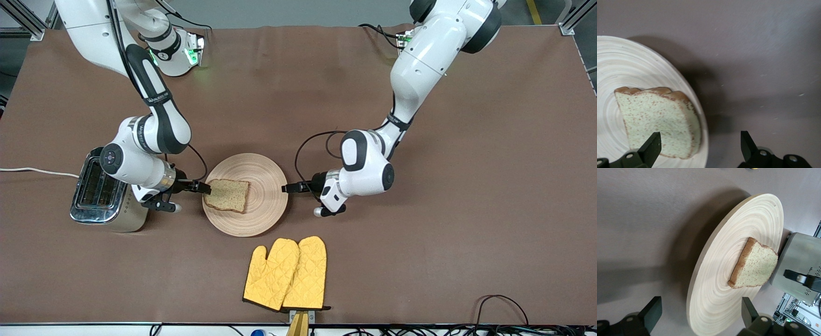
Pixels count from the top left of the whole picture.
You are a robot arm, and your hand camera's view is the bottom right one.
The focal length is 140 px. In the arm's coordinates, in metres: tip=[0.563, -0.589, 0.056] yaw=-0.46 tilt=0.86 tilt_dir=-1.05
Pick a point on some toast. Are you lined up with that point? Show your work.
Toast: at (755, 267)
Going straight down, the gripper lands at: (691, 296)
Gap right in the image ≈ 0.183 m
Gap up in the image ≈ -0.052 m (as if seen from straight overhead; perspective puts the point's pixel above the landing spot)
Image right, in the arm's axes = (cos(yaw), sin(yaw)) = (cos(-0.46), sin(-0.46)) = (0.896, -0.444)
Image up, in the arm's axes = (-sin(yaw), cos(yaw)) = (0.444, 0.896)
Move = gap right × image right + gap up × image up = 0.183 × (0.896, -0.444) + (-0.052) × (0.444, 0.896) = (0.141, -0.128) m
Goal = tip + move = (0.563, -0.589) + (0.141, -0.128) = (0.704, -0.717) m
Length of the move = √(0.141² + (-0.128)²) = 0.190 m
Lined up (within 0.02 m)? 0.190 ≥ 0.02, so no
